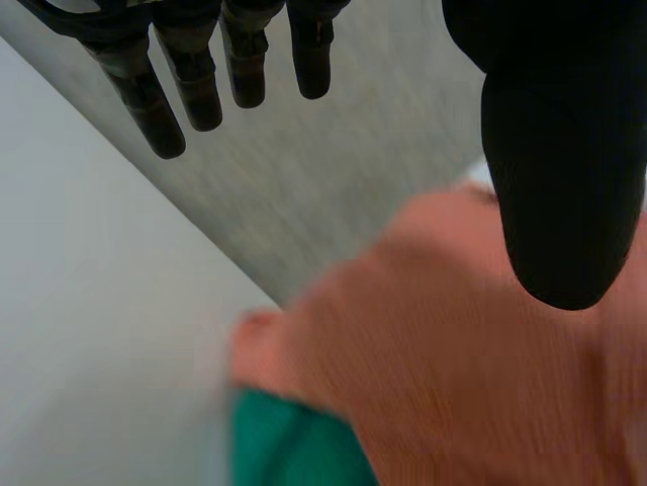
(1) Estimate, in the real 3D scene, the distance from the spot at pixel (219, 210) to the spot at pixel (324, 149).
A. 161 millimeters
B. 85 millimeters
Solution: A. 161 millimeters
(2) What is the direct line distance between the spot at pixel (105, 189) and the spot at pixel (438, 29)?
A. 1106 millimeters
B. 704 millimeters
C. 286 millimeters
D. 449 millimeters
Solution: D. 449 millimeters
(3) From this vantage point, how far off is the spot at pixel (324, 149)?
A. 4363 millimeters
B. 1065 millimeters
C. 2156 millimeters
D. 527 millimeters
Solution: D. 527 millimeters
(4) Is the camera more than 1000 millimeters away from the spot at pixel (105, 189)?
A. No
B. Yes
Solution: A. No
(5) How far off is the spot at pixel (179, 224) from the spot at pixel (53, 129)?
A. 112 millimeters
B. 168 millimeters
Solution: B. 168 millimeters
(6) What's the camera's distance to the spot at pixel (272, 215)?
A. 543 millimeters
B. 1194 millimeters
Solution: A. 543 millimeters
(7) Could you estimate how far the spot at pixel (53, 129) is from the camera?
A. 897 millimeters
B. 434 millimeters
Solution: B. 434 millimeters
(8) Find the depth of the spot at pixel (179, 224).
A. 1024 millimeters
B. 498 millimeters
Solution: B. 498 millimeters
